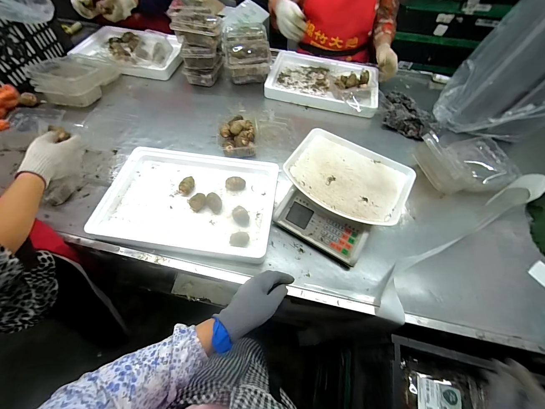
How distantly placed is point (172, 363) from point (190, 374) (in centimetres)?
3.5

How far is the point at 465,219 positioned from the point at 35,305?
113.7 centimetres

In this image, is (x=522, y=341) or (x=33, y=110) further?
(x=33, y=110)

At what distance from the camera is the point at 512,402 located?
0.31 m

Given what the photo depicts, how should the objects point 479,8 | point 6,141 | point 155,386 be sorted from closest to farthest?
point 155,386, point 6,141, point 479,8

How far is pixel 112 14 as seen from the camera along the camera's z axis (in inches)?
40.29

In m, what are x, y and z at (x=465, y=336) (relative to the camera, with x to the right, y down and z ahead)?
(0.415, 0.283, 0.515)

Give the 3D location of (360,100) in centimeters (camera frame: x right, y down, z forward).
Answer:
(37.4, -43.9, 101.7)

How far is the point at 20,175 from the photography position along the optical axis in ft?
1.61

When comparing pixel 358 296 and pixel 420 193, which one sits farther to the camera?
pixel 420 193

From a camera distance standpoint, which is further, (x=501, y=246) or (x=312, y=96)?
(x=312, y=96)

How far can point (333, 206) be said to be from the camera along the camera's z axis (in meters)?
0.58

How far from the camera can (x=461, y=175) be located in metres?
0.68

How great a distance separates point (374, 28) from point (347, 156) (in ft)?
2.73

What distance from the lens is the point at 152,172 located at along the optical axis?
73.7 cm

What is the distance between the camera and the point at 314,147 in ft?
2.20

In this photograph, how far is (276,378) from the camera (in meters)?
1.35

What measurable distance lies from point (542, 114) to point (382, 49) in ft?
1.98

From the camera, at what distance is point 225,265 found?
1.980 feet

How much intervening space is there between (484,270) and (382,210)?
330mm

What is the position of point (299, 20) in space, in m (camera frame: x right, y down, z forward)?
(0.101, -0.676, 0.883)

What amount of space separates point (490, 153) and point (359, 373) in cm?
80.7

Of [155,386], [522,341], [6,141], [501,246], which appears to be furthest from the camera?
[6,141]
